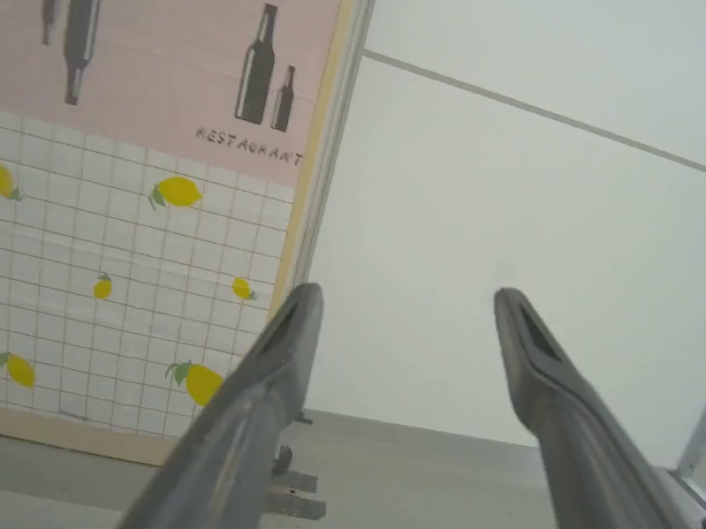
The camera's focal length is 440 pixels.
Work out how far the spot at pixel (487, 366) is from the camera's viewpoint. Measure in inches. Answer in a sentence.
It's roughly 42.2 inches from the lens.

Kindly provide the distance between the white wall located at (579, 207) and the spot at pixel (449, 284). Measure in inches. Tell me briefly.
Best guess: 13.9 inches.

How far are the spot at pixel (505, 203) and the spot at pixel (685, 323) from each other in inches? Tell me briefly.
Looks like 23.4 inches.

